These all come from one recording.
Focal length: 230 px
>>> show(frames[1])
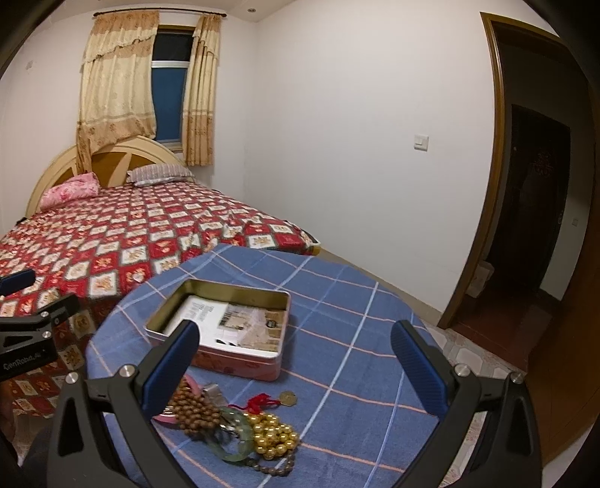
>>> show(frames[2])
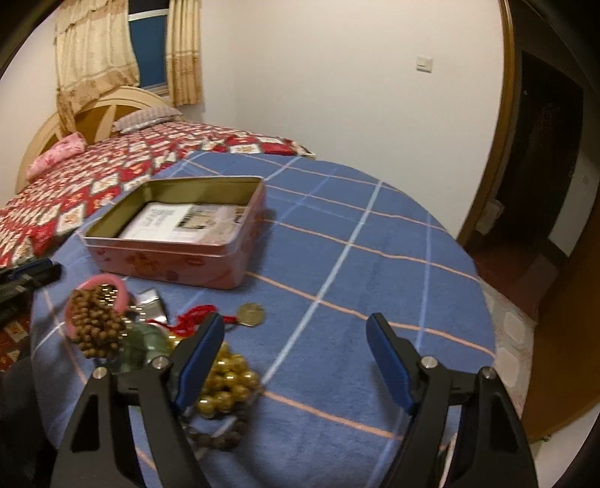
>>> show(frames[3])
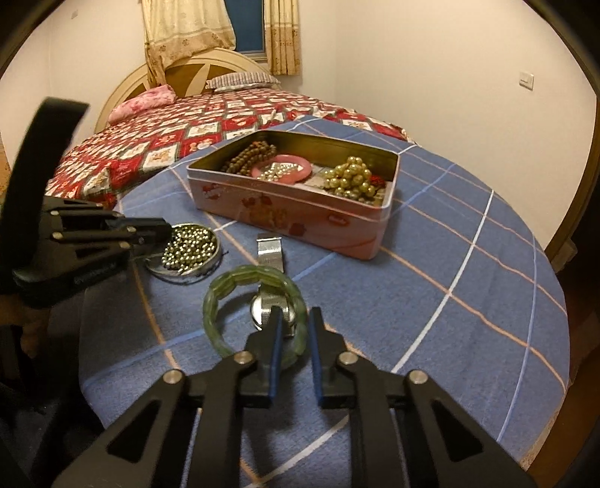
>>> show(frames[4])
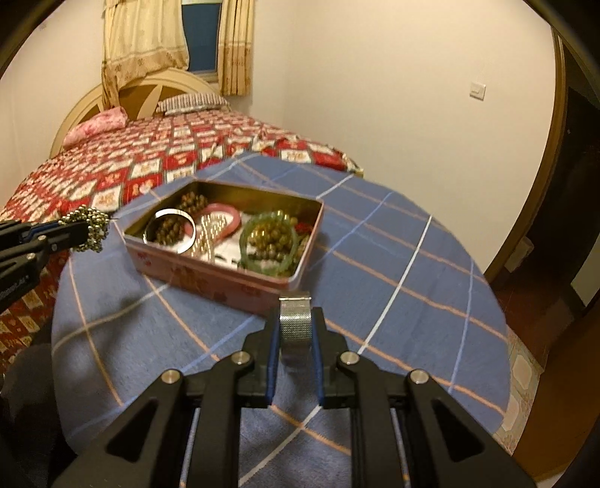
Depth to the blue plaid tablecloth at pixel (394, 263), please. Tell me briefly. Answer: The depth is 271 mm.
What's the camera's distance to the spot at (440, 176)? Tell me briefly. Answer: It's 1084 mm away.
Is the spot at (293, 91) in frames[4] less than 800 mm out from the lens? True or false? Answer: false
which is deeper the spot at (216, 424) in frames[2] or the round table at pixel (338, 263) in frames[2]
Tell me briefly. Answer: The farther one is the round table at pixel (338, 263) in frames[2].
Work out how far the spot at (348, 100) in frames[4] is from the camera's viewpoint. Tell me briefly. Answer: Approximately 1456 mm.
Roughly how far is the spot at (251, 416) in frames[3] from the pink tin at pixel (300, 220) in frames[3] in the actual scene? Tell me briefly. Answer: Somewhere around 143 mm.
